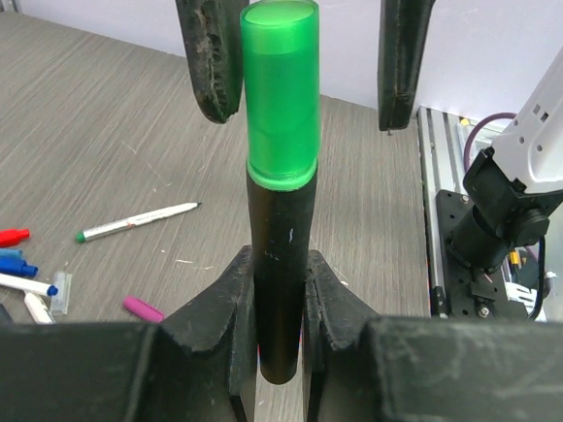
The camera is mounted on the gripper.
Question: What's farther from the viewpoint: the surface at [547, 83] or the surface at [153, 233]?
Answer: the surface at [153, 233]

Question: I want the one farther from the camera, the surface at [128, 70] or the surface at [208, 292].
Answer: the surface at [128, 70]

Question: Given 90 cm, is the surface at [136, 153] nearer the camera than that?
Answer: yes

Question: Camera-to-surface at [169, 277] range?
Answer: 41.7 cm

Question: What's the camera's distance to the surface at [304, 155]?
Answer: 8.7 cm

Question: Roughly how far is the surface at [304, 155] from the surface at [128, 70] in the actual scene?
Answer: 63.0 cm

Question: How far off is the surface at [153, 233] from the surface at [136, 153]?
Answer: 12.8 cm

